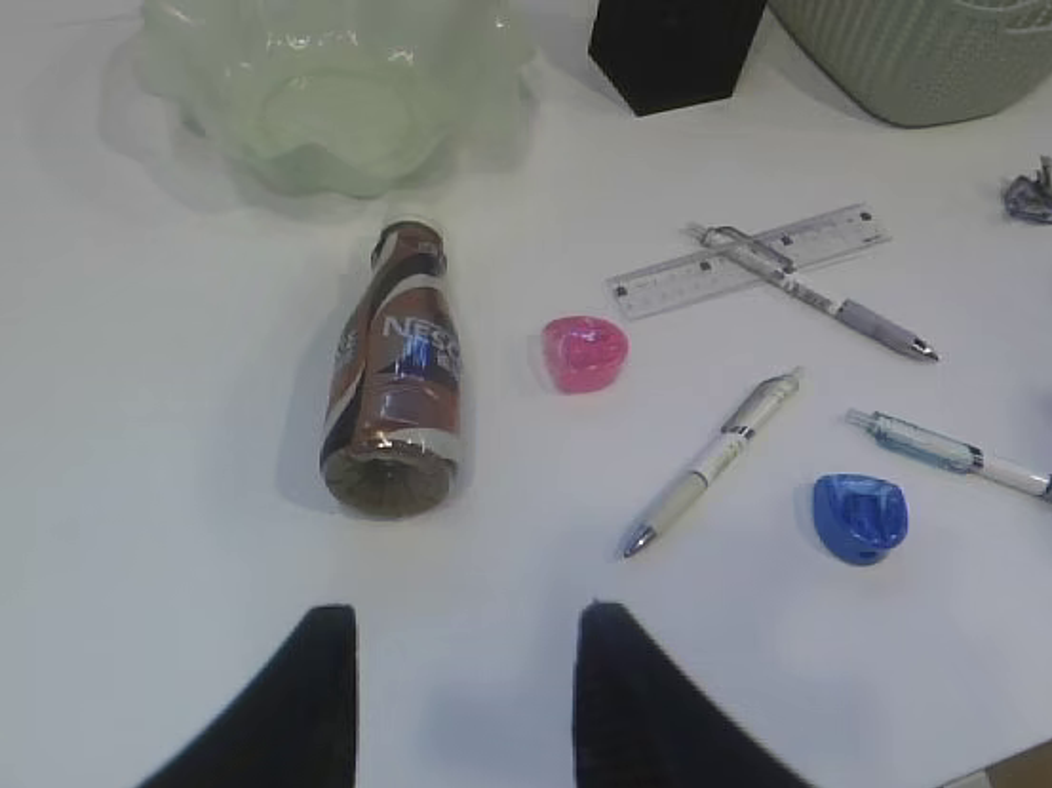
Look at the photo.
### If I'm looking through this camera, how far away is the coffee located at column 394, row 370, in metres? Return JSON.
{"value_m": 0.39}

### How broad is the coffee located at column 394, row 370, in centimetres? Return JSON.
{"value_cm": 6}

